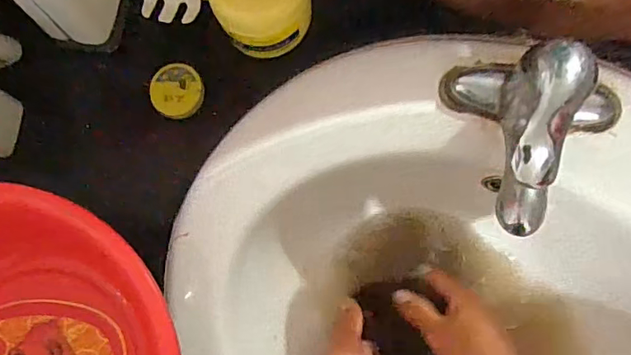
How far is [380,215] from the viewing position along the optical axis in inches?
20.97

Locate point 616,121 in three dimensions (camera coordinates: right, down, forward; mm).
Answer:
(231, -41, 435)

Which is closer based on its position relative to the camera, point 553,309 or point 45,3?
point 45,3

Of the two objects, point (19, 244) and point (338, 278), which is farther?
point (338, 278)

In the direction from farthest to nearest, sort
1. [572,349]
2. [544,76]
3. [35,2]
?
[572,349]
[35,2]
[544,76]

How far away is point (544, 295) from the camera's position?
1.687ft

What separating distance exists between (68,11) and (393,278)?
0.391m

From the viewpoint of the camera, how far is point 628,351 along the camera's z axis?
0.464 meters

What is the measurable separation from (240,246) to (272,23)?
18.4cm

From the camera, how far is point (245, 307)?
1.446ft

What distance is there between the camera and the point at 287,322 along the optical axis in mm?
496

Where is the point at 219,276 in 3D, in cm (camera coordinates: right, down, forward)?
(-8.2, 8.5, 43.1)

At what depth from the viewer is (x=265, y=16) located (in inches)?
16.40

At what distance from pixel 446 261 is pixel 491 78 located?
0.196m

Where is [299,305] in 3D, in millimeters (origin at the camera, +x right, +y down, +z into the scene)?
(-17, 128, 509)

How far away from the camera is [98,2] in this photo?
482 millimetres

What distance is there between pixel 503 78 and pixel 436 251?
18.9cm

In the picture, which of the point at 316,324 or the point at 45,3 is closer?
the point at 45,3

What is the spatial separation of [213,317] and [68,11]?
28.5 centimetres

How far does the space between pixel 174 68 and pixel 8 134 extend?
0.567 feet

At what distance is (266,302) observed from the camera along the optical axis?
465 millimetres

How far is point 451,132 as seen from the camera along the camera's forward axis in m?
0.447

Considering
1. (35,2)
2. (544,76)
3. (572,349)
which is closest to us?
(544,76)
